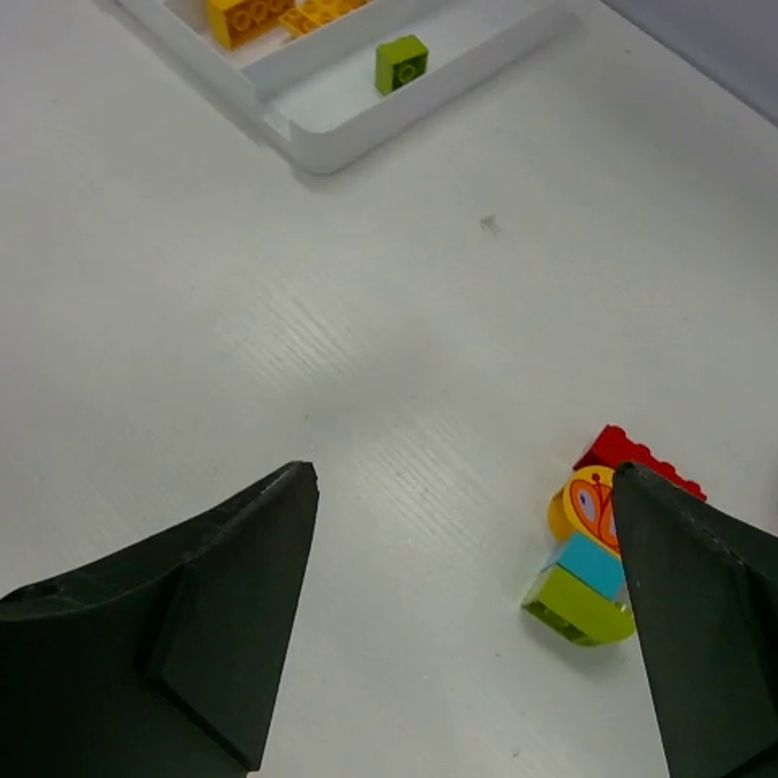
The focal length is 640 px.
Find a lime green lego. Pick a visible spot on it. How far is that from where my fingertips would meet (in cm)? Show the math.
Where the fingertips would meet: at (461, 476), depth ≈ 14.9 cm
Lime green lego: at (399, 57), depth ≈ 43.1 cm
Forward = object depth - fingertip depth = 43.1 - 14.9 = 28.2 cm
Right of the fingertips ≈ -4.2 cm
Down from the fingertips ≈ -24.4 cm
Total distance = sqrt(forward^2 + right^2 + down^2) = sqrt(28.2^2 + (-4.2)^2 + (-24.4)^2) = 37.5 cm
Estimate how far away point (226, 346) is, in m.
0.357
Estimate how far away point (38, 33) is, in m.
0.439
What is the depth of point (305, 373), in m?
0.357
